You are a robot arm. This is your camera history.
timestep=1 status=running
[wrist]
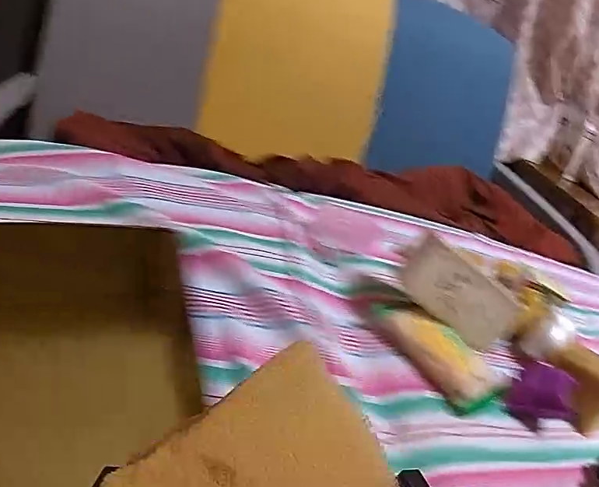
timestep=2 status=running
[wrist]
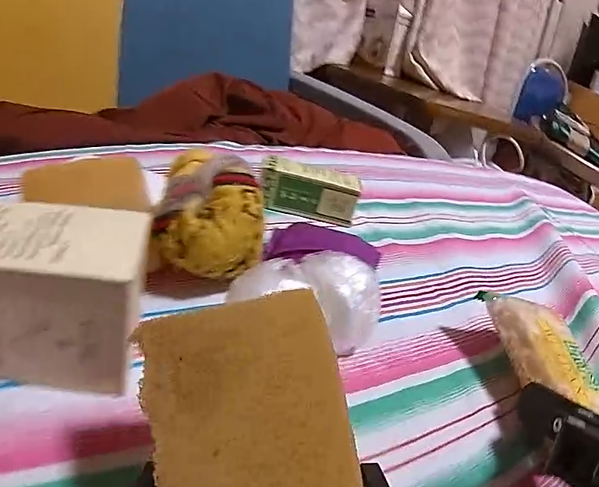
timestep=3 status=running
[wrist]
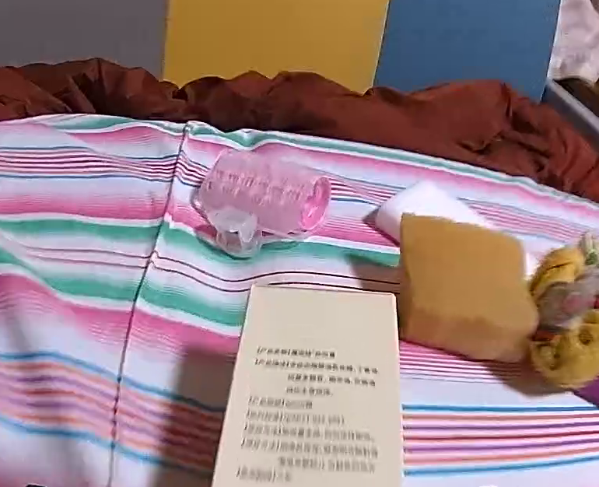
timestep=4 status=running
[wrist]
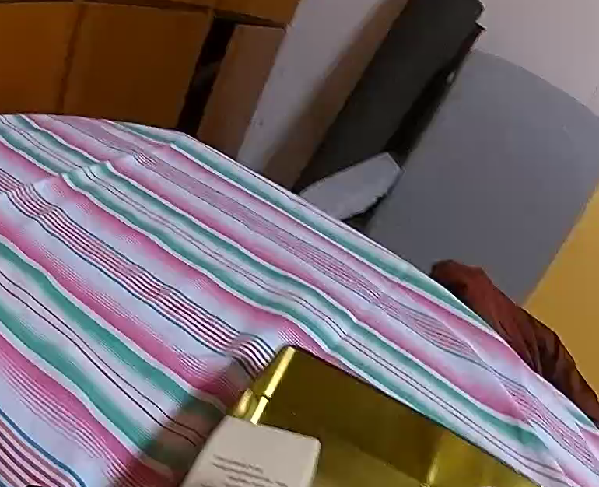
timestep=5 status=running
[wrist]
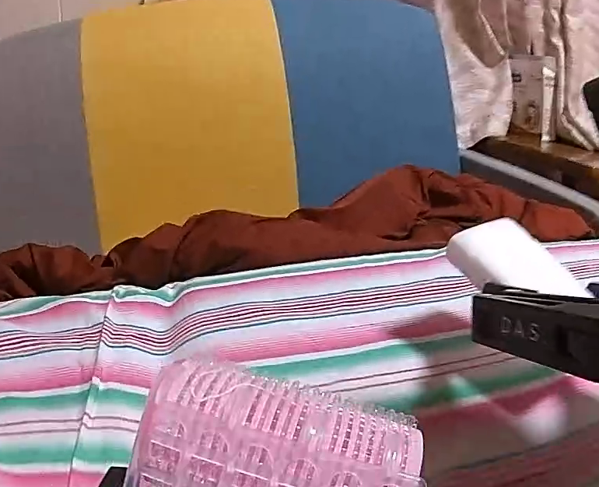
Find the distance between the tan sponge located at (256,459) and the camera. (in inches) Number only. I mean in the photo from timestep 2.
3.3

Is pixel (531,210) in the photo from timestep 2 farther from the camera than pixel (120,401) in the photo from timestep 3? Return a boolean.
True

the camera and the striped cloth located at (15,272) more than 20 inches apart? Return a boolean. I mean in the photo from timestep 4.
False

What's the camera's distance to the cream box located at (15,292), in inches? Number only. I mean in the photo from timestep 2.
5.3

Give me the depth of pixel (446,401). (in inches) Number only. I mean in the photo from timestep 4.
15.0

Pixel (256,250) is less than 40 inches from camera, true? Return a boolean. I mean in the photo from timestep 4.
True

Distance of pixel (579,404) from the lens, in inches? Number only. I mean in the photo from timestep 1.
13.4

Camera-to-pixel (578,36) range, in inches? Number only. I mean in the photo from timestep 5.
42.8

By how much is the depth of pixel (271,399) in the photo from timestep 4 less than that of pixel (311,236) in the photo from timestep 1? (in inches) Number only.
6.2

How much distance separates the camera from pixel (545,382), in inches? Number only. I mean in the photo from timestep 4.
19.2

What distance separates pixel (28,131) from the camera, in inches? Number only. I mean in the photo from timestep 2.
14.4

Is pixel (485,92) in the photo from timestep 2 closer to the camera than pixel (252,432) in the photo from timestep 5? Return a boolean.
False

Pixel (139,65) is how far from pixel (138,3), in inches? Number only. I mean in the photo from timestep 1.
5.8

